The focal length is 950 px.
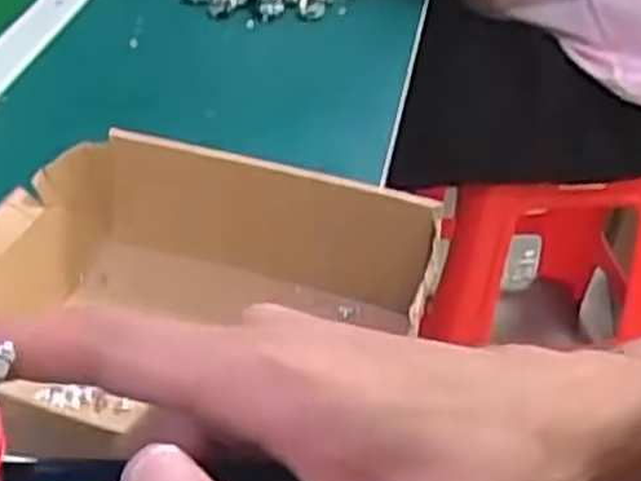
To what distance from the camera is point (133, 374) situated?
0.220m

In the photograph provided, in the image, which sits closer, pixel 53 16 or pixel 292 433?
pixel 292 433

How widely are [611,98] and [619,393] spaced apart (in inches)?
32.84

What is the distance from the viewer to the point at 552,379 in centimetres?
26.2

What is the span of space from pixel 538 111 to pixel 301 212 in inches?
23.36

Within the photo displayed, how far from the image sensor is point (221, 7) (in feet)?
2.694

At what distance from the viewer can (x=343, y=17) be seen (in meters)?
0.833

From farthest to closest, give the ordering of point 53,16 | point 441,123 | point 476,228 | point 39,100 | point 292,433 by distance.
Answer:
point 476,228 → point 441,123 → point 53,16 → point 39,100 → point 292,433

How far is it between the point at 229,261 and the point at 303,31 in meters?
0.339

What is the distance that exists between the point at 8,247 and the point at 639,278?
97.7 cm

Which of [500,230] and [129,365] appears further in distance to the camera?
[500,230]

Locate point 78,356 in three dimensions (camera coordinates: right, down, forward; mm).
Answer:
(-57, 27, 219)

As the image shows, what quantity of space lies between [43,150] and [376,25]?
1.015 ft

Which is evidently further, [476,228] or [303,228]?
[476,228]

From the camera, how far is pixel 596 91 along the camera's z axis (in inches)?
41.24

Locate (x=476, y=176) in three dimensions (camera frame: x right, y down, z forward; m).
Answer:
(0.173, -0.071, 1.100)

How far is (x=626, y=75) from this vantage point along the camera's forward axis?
1039mm

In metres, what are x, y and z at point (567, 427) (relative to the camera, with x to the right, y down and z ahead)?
(0.062, 0.048, 0.247)

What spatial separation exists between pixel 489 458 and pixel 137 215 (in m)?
0.359

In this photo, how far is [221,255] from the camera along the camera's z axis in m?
0.548

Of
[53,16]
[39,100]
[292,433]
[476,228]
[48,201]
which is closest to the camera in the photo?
[292,433]

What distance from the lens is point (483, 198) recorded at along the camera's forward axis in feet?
3.808

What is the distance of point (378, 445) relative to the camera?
21.7 cm
